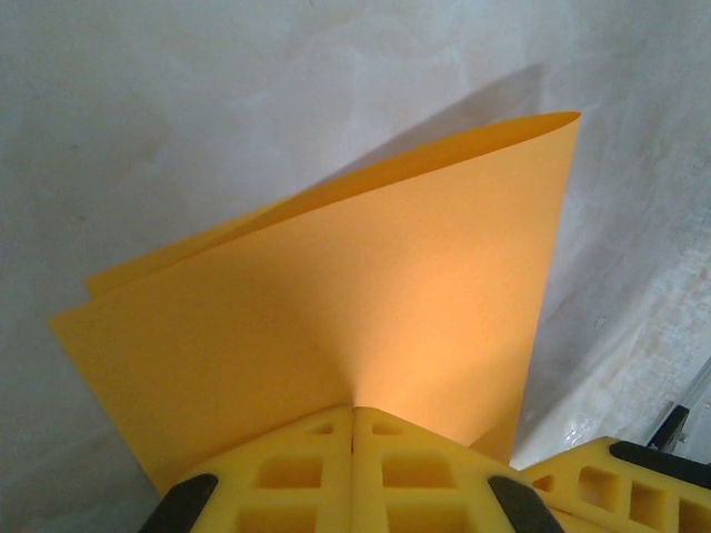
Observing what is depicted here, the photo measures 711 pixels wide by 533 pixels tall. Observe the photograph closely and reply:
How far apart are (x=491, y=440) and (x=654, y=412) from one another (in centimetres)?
31.0

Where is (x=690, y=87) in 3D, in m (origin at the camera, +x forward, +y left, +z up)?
(0.158, -0.125, 0.067)

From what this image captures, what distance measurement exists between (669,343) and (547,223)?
26.5 centimetres

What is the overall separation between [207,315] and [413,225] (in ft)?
0.129

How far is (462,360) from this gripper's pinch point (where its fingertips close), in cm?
3.6

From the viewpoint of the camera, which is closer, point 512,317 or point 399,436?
point 399,436

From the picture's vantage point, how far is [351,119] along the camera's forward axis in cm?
6.8

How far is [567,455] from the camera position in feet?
0.443

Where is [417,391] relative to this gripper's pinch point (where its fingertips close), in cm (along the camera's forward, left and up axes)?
(1.0, -1.6, 0.5)

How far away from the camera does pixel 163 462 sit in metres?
0.067

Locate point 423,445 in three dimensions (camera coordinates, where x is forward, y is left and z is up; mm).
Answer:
(74, -13, -30)

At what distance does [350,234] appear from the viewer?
0.072 meters

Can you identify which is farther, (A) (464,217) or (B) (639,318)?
(B) (639,318)

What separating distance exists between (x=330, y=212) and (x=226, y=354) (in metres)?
0.027

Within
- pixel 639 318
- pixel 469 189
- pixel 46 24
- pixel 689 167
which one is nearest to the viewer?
pixel 46 24

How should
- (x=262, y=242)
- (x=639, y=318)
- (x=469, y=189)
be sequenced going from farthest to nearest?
(x=639, y=318)
(x=469, y=189)
(x=262, y=242)

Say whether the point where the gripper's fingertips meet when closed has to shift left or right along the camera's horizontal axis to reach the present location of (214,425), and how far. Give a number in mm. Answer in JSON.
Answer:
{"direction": "left", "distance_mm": 22}

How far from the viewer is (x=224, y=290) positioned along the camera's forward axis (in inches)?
2.45

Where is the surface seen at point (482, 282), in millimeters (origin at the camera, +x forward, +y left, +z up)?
(102, -31, -3)

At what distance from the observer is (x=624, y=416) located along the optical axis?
285 millimetres

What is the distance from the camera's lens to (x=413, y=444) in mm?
74

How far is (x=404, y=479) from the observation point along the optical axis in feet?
0.241

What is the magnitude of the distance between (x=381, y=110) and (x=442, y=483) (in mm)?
62

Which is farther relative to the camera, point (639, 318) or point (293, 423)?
point (639, 318)

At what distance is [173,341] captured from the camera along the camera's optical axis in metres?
0.060

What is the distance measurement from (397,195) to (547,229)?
5.4 cm

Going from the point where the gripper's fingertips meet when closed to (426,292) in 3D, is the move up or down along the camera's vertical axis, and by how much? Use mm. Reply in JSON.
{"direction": "up", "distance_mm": 30}
